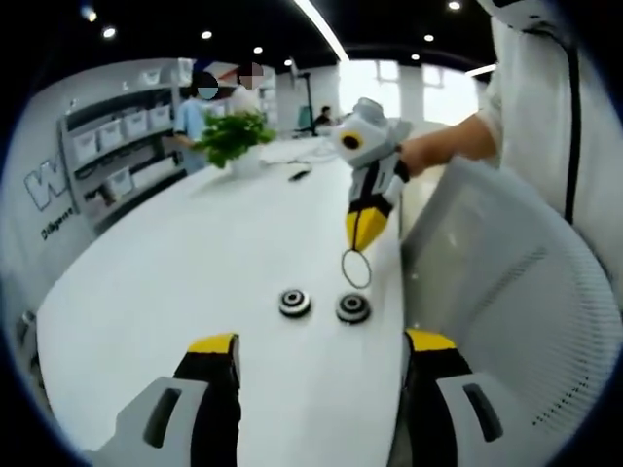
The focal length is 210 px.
**How much is the distance from the plant at [230, 135] to the small metal wheel at [295, 302] in inches? Roughly is fine. Tell me briefly.**
Around 29 inches.

**What's the camera depth reading for the plant in inches? Roughly is fine. Tell me briefly.**
Around 27 inches.

**Camera distance of the small metal wheel at [295, 302] in inches? Roughly is fine. Tell me briefly.**
Close to 10 inches.

